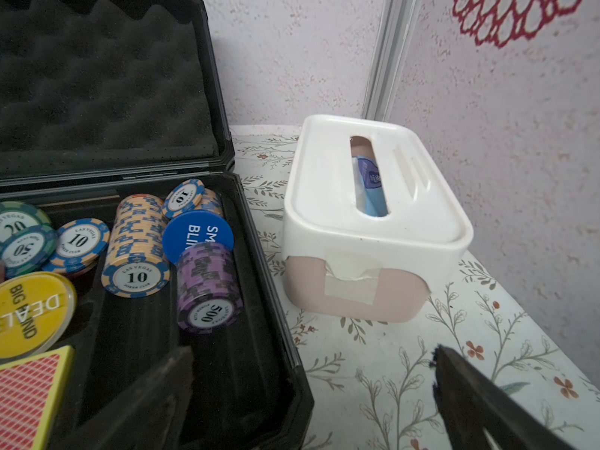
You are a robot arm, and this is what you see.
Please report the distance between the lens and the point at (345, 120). 27.9 cm
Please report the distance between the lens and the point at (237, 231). 21.8 cm
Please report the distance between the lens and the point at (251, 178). 34.4 cm
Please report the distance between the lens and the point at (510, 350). 19.2 cm
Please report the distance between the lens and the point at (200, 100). 29.1 cm
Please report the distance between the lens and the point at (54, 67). 25.3 cm
